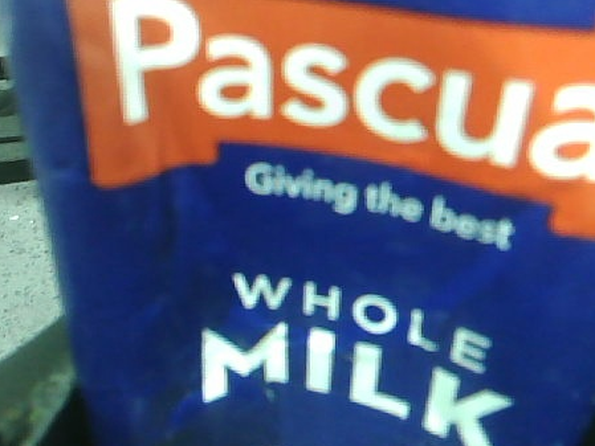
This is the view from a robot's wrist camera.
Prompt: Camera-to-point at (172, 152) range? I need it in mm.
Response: 59 mm.

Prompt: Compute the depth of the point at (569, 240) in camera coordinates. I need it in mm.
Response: 58 mm.

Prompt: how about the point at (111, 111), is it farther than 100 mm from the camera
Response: No.

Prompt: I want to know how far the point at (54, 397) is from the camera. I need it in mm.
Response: 74 mm.

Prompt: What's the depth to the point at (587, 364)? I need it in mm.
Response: 65 mm.

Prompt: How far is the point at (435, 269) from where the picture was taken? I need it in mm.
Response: 62 mm.

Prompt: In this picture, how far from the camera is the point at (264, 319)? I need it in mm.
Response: 69 mm.

